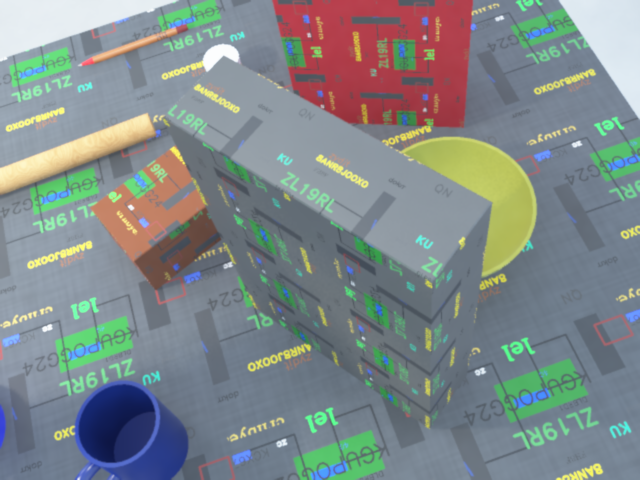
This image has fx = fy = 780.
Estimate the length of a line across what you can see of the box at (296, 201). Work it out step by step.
Real size ≈ 24.7 cm
Endpoints: (168, 112), (473, 324)
Size in the image = √((473 − 168)² + (324 − 112)²) = 371 px
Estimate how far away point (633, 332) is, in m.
0.651
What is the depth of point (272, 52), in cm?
84.2
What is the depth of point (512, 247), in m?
0.670
